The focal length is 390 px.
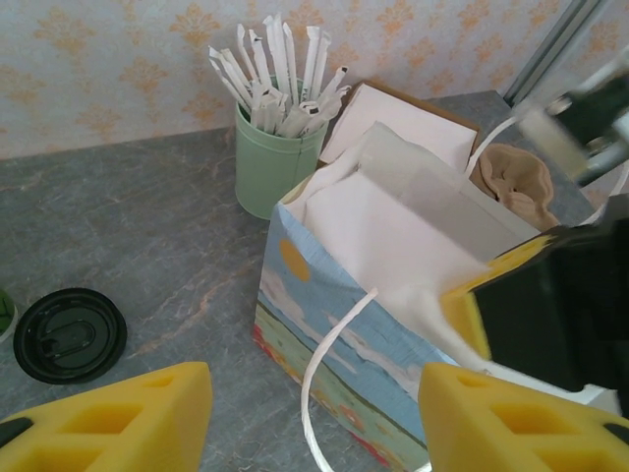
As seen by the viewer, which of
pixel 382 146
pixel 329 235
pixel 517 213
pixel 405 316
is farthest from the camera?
pixel 517 213

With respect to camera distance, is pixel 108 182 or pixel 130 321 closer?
pixel 130 321

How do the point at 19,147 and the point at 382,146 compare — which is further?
the point at 19,147

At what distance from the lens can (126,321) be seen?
436mm

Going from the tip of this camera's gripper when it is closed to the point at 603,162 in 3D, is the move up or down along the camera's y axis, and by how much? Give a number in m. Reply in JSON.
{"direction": "up", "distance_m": 0.061}

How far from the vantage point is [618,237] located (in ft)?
0.47

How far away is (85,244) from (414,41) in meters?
0.56

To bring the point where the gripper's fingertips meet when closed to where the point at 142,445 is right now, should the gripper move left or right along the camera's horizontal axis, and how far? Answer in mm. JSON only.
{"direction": "left", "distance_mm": 27}

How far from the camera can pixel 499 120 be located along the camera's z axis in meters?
0.73

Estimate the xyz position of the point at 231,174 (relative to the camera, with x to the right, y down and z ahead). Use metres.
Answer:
(-0.115, -0.091, 0.566)

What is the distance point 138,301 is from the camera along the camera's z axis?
45.0 centimetres

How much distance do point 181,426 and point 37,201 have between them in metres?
0.54

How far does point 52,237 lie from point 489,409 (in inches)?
21.08

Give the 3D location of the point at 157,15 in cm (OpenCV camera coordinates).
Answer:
(-17.7, -25.8, 44.6)

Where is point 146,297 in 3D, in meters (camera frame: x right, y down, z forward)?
(-0.192, 0.071, 0.454)

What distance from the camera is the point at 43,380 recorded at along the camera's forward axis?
1.130 ft

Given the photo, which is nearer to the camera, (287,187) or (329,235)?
(329,235)

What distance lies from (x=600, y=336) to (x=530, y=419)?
105 millimetres

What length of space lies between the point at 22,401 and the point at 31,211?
23.2 cm

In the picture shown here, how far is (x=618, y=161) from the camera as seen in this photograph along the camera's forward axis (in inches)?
5.27

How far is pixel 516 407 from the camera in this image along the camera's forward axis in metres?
0.07

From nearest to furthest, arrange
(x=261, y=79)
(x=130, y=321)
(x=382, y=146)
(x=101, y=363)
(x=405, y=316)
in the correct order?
(x=405, y=316) < (x=382, y=146) < (x=101, y=363) < (x=261, y=79) < (x=130, y=321)

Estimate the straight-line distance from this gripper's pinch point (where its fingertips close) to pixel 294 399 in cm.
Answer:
36.0

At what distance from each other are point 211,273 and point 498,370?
0.36 metres

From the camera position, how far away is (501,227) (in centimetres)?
26.1

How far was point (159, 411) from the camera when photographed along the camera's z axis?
0.222 ft

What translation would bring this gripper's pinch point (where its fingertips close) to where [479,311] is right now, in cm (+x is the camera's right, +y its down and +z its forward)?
(7.6, -0.1, 8.2)
